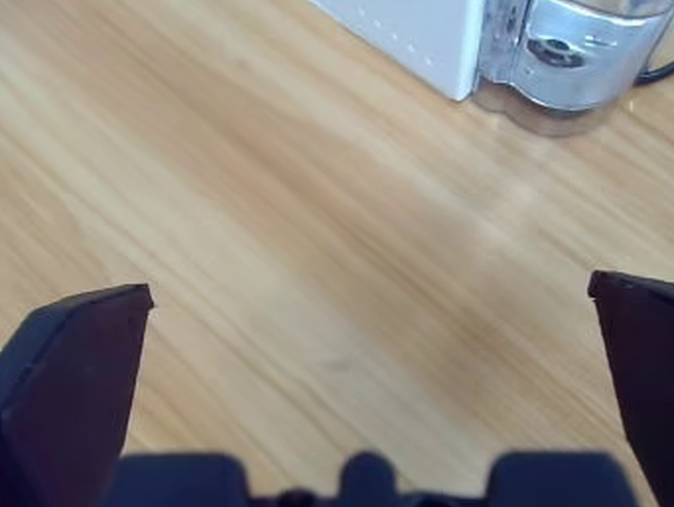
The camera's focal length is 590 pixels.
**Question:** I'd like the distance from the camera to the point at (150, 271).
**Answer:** Depth: 12.5 inches.

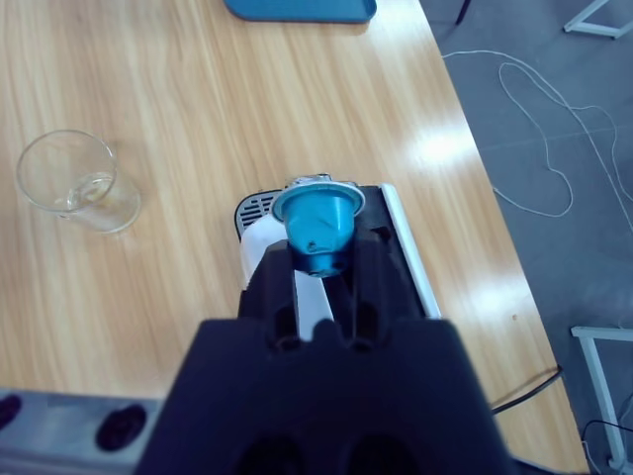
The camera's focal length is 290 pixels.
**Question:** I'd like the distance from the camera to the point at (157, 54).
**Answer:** Depth: 14.1 inches.

